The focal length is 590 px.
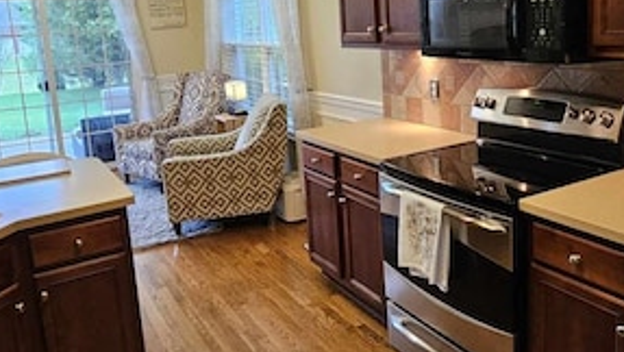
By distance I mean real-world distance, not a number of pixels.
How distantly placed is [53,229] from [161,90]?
460cm

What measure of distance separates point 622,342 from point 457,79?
5.25 ft

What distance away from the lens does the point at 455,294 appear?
230cm

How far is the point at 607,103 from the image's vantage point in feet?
7.20

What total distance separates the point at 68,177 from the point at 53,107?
411 centimetres

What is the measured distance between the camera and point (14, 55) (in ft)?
19.8

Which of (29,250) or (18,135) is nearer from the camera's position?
(29,250)

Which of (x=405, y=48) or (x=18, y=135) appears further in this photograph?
(x=18, y=135)

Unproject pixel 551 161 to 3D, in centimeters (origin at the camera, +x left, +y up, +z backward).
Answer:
(-97, 7, -238)

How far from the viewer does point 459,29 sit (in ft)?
7.80

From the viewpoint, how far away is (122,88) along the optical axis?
21.7 ft

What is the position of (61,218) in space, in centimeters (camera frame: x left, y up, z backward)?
(90, -14, -218)

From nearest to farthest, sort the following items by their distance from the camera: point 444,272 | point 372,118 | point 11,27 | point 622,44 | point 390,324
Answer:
point 622,44
point 444,272
point 390,324
point 372,118
point 11,27

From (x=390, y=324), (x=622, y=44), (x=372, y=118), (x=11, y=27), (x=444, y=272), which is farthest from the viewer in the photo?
(x=11, y=27)

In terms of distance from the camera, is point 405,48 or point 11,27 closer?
point 405,48

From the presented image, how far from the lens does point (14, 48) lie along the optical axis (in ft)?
19.7

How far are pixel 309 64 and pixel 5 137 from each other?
3.61 metres

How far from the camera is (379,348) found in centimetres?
285

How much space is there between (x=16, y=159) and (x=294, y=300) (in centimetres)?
162

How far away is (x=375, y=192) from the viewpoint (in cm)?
278

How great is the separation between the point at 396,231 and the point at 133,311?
3.68 feet

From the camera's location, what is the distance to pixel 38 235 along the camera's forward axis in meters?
2.16

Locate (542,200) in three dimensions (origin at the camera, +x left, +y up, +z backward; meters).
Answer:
(-0.75, -0.07, -1.92)
